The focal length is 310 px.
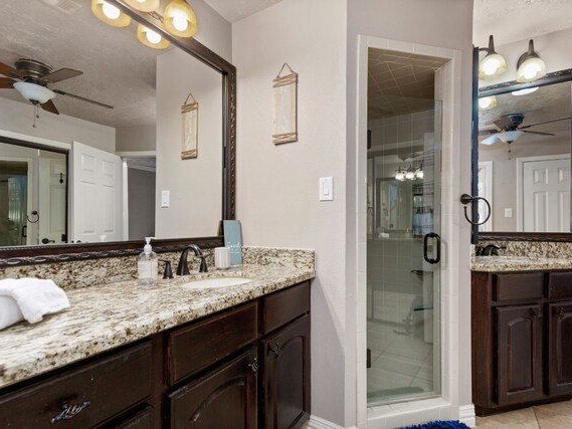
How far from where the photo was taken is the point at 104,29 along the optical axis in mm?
1338

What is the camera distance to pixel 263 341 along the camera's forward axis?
1.29 m

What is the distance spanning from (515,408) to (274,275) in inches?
69.9

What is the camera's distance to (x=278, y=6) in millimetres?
1834

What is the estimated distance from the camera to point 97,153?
4.27ft

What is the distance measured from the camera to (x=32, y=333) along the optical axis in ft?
2.26

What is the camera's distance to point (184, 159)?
5.75ft

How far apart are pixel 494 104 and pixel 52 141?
9.10ft

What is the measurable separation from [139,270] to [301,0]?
1.66 metres

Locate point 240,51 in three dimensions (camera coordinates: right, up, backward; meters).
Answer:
(-0.29, 1.04, -1.99)

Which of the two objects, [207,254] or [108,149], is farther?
[207,254]

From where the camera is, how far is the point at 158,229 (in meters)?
1.56

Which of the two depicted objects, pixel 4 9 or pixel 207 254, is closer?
pixel 4 9

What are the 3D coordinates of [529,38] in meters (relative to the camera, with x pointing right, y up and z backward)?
(1.76, 1.27, -2.27)

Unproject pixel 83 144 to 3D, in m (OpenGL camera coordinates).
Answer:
(-0.82, 0.28, -1.26)

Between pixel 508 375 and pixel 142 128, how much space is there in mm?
2453

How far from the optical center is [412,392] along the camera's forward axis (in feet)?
6.07

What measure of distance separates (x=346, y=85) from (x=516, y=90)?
1583 millimetres

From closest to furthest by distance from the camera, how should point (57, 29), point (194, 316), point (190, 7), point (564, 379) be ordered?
point (194, 316)
point (57, 29)
point (190, 7)
point (564, 379)

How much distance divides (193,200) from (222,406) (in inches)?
42.0

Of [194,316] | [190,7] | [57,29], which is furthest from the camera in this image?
[190,7]

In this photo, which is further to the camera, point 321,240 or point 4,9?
point 321,240

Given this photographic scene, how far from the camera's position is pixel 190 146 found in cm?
178
